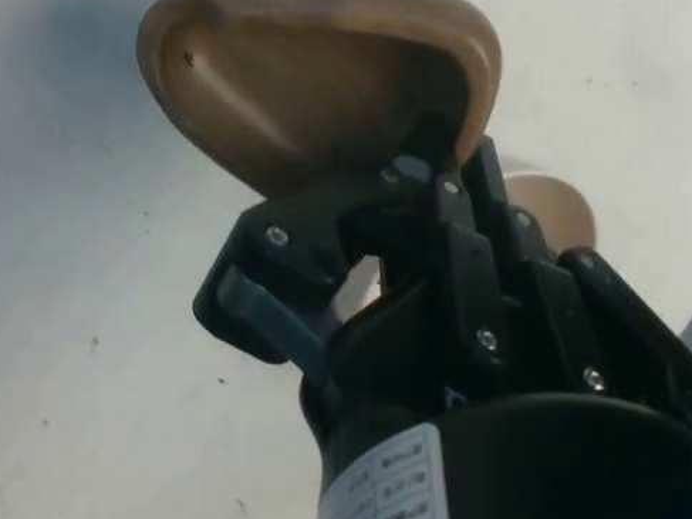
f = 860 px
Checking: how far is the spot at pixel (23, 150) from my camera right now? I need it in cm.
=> 29.5 centimetres
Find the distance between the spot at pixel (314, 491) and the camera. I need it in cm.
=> 48.1 centimetres
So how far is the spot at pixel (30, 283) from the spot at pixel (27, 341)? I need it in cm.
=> 2.8 centimetres
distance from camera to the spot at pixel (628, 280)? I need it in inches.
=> 19.7 inches
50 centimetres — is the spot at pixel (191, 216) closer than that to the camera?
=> yes
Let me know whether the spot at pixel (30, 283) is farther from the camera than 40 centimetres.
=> no
